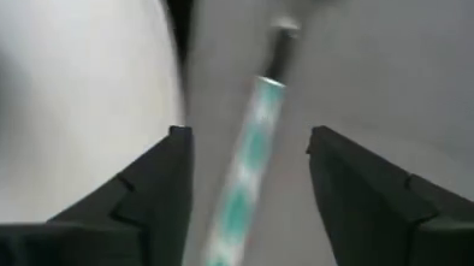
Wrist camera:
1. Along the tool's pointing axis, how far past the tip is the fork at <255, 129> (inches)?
approx. 1.4 in
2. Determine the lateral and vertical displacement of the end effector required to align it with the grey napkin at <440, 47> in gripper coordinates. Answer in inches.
right: 2.2 in, then up: 0.9 in
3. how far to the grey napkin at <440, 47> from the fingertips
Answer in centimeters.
approx. 6.2 cm
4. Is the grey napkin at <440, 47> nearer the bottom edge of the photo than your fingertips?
no
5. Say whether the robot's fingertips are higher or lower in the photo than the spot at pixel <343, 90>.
lower
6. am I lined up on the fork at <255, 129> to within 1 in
yes
